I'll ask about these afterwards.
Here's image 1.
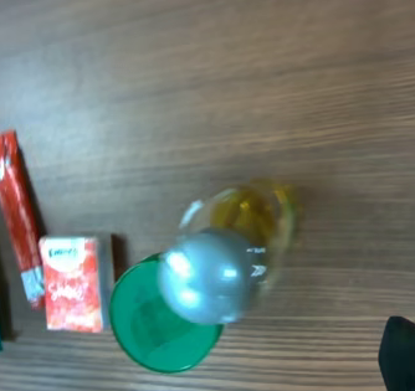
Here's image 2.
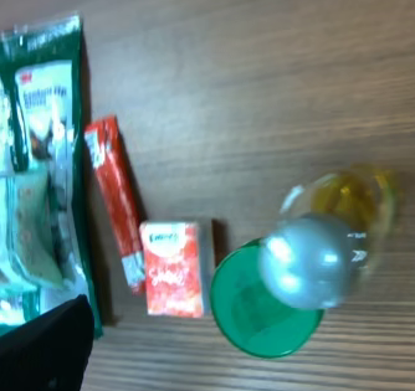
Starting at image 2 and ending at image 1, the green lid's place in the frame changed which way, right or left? Left.
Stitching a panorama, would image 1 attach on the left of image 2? No.
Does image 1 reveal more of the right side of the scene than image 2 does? Yes.
